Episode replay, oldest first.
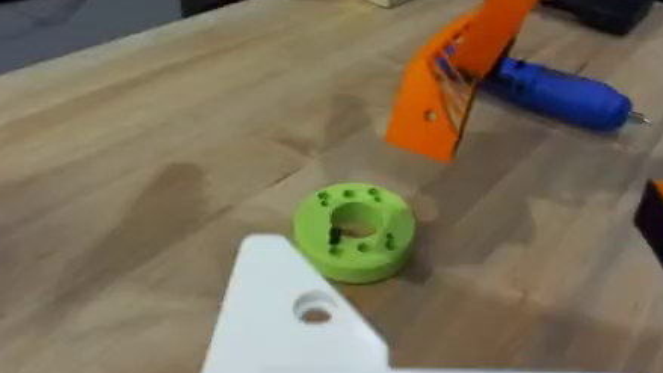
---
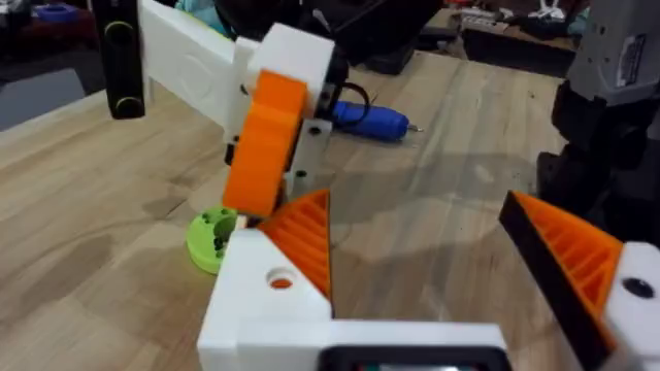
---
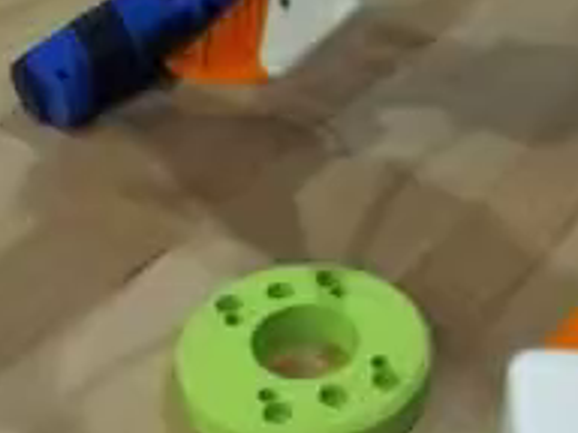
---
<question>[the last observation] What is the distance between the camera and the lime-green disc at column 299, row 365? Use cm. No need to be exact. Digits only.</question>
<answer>40</answer>
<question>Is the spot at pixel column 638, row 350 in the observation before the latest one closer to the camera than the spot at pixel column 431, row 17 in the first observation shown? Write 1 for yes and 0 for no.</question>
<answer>1</answer>
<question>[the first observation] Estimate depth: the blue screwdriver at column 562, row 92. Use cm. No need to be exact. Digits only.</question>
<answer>52</answer>
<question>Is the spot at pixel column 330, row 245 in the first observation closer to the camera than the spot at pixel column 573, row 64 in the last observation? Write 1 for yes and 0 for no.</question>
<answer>1</answer>
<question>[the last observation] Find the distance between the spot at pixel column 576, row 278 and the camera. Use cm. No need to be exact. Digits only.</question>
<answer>44</answer>
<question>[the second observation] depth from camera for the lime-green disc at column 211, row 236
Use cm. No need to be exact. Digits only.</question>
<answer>36</answer>
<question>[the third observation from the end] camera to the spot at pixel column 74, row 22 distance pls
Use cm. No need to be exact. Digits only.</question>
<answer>149</answer>
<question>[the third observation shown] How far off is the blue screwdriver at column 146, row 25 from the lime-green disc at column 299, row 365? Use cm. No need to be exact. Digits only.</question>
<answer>23</answer>
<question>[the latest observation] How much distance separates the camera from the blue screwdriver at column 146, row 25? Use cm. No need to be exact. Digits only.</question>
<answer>56</answer>
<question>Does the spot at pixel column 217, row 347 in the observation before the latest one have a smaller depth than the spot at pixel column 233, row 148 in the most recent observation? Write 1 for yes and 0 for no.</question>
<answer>1</answer>
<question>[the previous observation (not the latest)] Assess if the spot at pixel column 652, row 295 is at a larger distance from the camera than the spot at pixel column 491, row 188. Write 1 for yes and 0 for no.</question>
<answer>0</answer>
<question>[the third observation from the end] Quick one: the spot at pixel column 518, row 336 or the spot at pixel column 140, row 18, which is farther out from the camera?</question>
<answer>spot at pixel column 140, row 18</answer>
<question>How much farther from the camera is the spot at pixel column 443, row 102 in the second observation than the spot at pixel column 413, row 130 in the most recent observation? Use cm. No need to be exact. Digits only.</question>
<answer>16</answer>
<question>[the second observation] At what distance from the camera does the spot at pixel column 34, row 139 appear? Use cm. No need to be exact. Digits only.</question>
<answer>51</answer>
